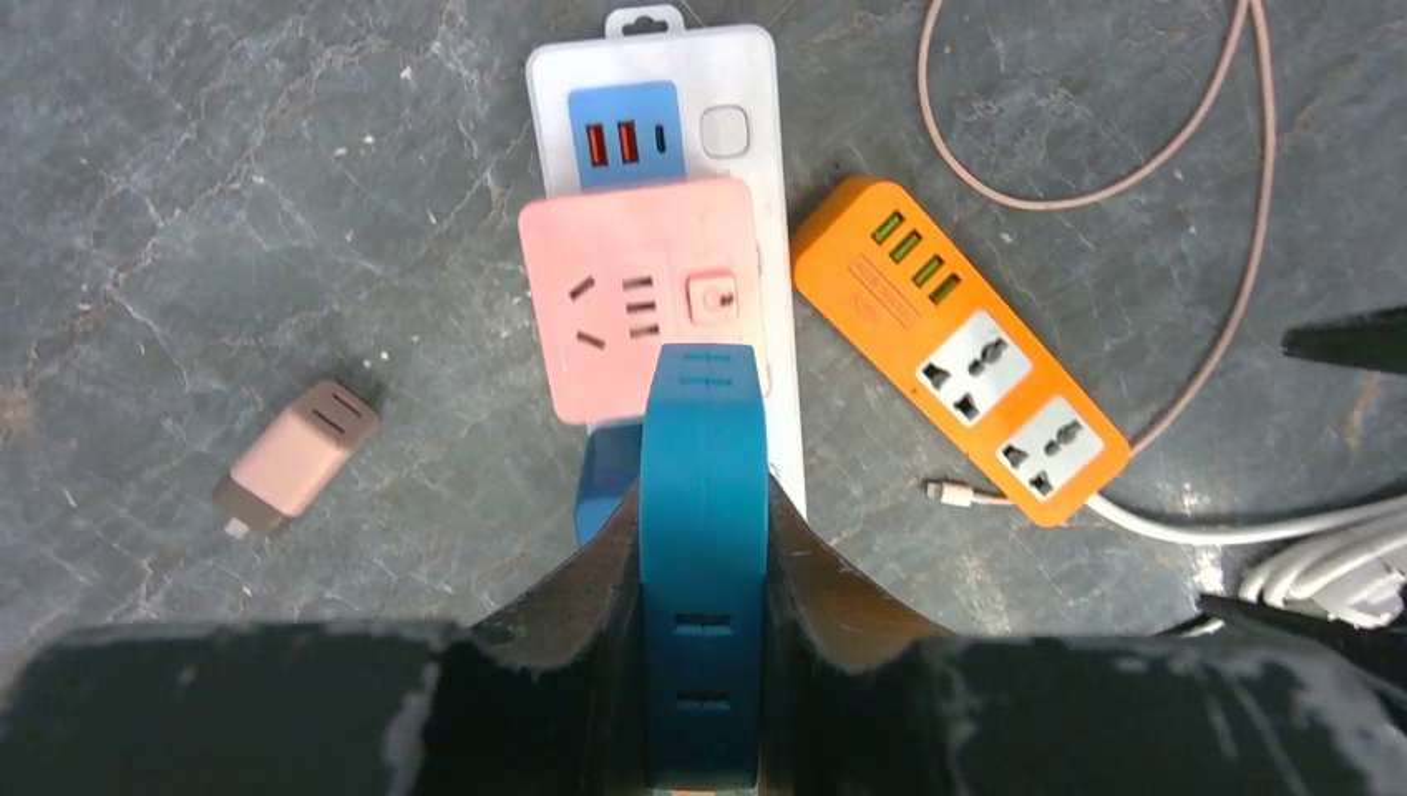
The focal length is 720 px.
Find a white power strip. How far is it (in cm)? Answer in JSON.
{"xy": [730, 100], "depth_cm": 22.7}
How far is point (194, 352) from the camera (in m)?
0.263
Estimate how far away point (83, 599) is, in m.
0.290
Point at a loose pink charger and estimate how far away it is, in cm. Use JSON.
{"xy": [296, 456], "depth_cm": 23.8}
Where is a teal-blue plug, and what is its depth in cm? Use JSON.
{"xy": [705, 431], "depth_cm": 9.3}
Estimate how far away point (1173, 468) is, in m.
0.327
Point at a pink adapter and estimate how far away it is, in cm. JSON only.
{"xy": [639, 299], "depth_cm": 18.5}
